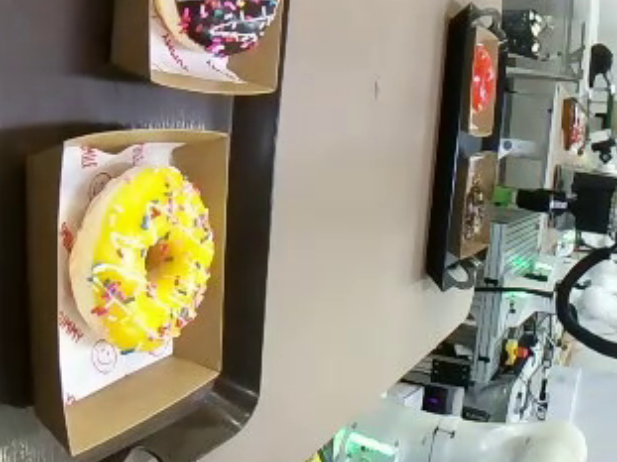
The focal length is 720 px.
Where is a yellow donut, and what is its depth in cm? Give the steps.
Location: (143, 252)
Edge pixels: (141, 169), (141, 349)
Apparent size = 349 − 169 = 180 px
Actual size ≈ 8.8 cm
Distance from the camera = focal length × actual size / apparent size = 720 × 8.8 / 180 = 35.2 cm
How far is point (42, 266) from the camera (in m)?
0.296
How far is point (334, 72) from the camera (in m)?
0.595
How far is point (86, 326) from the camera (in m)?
0.340
